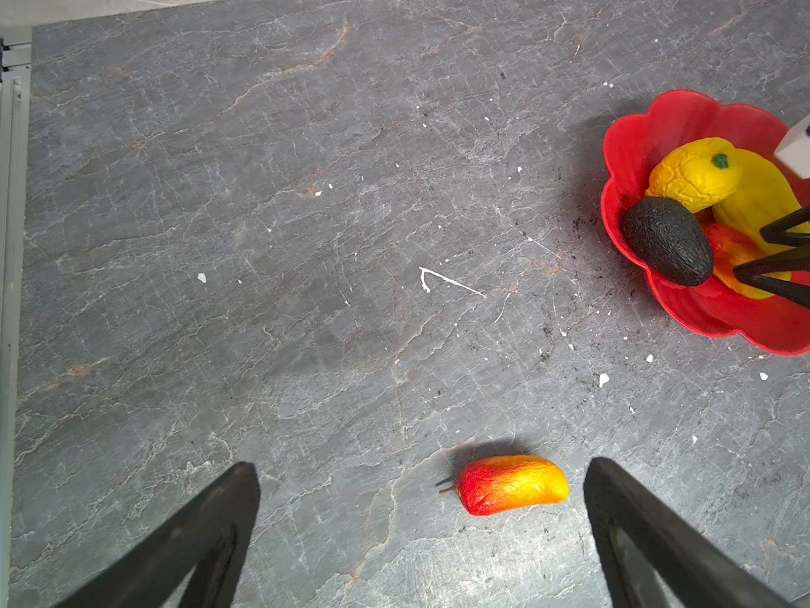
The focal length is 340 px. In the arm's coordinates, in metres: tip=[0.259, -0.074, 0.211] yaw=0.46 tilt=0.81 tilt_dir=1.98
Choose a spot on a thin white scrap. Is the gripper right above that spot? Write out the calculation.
Thin white scrap: pixel (451, 281)
Going straight down, the gripper lands at: (407, 443)
Gap right in the picture ~ 0.042 m
Gap up in the picture ~ 0.135 m
Picture right, in the arm's axes = (cos(yaw), sin(yaw)) = (cos(0.46), sin(0.46)) = (0.896, 0.444)
Picture up, in the arm's axes = (-sin(yaw), cos(yaw)) = (-0.444, 0.896)
Move = gap right * picture right + gap up * picture up = 0.042 * (0.896, 0.444) + 0.135 * (-0.444, 0.896) = (-0.022, 0.140) m
New position = tip + move = (0.259, -0.074) + (-0.022, 0.140) = (0.237, 0.066) m
Length of the move = sqrt((-0.022)**2 + 0.140**2) = 0.142 m
Lined up (within 0.02 m)? 0.142 >= 0.02, so no
